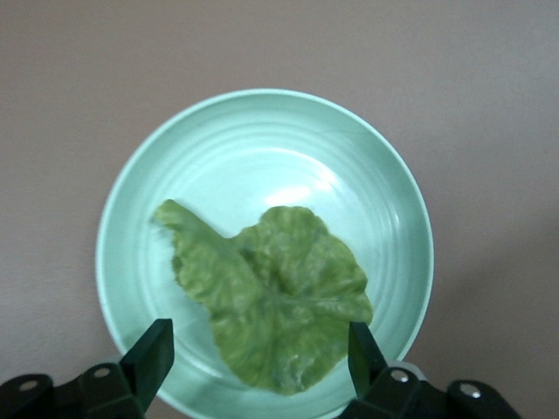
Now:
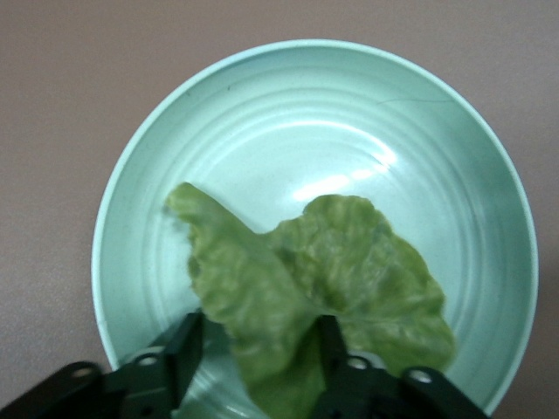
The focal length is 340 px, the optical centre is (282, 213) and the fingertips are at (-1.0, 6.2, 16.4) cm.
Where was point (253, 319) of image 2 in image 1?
[223, 299]
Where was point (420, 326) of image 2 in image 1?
[349, 302]
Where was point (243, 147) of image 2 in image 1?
[212, 169]
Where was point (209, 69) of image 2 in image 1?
[185, 112]
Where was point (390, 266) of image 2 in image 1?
[328, 258]
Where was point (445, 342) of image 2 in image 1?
[366, 311]
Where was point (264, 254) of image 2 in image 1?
[230, 253]
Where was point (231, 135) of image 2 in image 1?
[203, 160]
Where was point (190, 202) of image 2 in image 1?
[173, 214]
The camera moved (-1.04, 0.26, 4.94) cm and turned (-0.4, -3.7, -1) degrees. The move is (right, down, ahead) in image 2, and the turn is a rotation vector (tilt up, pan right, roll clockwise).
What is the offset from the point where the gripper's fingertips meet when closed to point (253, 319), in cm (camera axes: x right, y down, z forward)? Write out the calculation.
Same point in image 1: (223, 299)
Lens distortion: small
With the camera's turn undone = (223, 299) rotated by (0.4, 3.7, 1) degrees = (244, 295)
Shift in y = 295 - 319 = -24 px
Pixels from centre = 295 - 213 = 82 px
Depth = (focal length × move down - pixels from centre × move ahead) / shift = (340 × 0.26 - 82 × 4.94) / (-24) = (88.4 - 405.08) / (-24) = -316.68 / (-24) = 13.2 cm
Right of the camera = (x - centre x) × depth / focal length = (253 - 282) × 13.2 / 340 = -1.1 cm
Down from the camera = (y - centre y) × depth / focal length = (319 - 213) × 13.2 / 340 = 4.1 cm
From the fingertips = (right, down, depth) - fingertips = (-1.1, 4.1, 13.2) - (-1.0, 6.2, 16.4) = (-0.1, -2.1, -3.2) cm
Between the fingers? no
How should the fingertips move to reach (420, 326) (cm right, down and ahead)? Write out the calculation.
Same point in image 1: (349, 302)
Lens distortion: small
With the camera's turn undone = (349, 302) rotated by (0.4, 3.7, 1) degrees = (370, 302)
Shift in x = 370 - 420 = -50 px
Pixels from centre = 370 - 282 = 88 px
Depth = (focal length × move right - pixels from centre × move ahead) / shift = (340 × (-1.04) - 88 × 4.94) / (-50) = (-353.6 - 434.72) / (-50) = -788.32 / (-50) = 15.8 cm
Right of the camera = (x - centre x) × depth / focal length = (420 - 282) × 15.8 / 340 = 6.4 cm
Down from the camera = (y - centre y) × depth / focal length = (326 - 213) × 15.8 / 340 = 5.3 cm
From the fingertips = (right, down, depth) - fingertips = (6.4, 5.3, 15.8) - (-1.0, 6.2, 16.4) = (7.4, -0.9, -0.6) cm
Between the fingers? no
